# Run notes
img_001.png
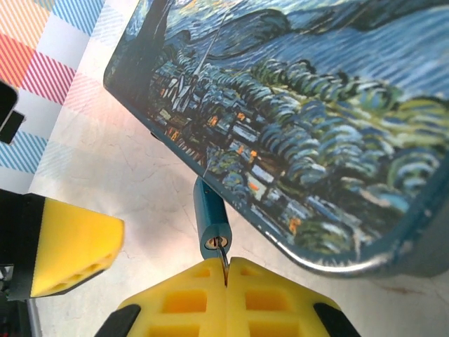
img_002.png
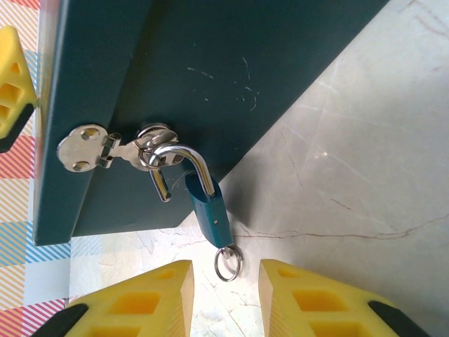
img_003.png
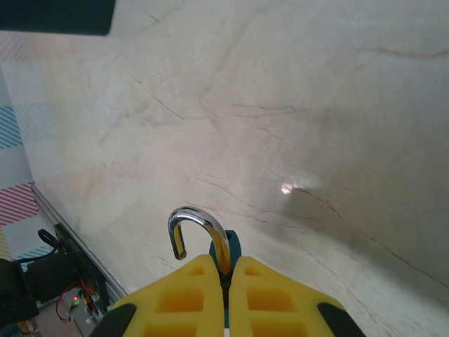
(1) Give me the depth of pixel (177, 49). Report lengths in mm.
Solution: 134
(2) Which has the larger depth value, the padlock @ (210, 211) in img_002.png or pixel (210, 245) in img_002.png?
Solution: pixel (210, 245) in img_002.png
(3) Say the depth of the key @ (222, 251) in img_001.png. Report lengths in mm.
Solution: 91
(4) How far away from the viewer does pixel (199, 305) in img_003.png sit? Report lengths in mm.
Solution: 71
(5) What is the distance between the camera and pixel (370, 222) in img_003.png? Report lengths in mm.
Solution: 88
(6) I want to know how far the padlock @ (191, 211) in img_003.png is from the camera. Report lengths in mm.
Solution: 92
